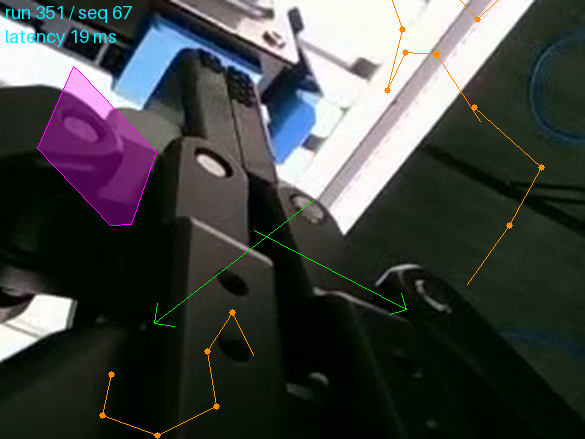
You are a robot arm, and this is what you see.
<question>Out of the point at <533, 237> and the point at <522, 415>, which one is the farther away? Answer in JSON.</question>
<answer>{"answer": "point at <533, 237>"}</answer>
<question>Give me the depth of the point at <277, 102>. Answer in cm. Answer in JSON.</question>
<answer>{"answer_cm": 18.8}</answer>
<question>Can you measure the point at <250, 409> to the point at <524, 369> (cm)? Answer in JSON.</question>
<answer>{"answer_cm": 5.3}</answer>
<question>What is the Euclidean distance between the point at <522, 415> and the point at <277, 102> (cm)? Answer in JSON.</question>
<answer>{"answer_cm": 9.6}</answer>
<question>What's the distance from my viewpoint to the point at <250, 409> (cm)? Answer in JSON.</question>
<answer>{"answer_cm": 8.0}</answer>
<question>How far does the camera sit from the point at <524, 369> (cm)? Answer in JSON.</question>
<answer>{"answer_cm": 12.1}</answer>
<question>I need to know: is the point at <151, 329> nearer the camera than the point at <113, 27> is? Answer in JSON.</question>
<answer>{"answer": true}</answer>
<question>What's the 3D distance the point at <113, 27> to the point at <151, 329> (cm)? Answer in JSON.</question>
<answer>{"answer_cm": 10.4}</answer>
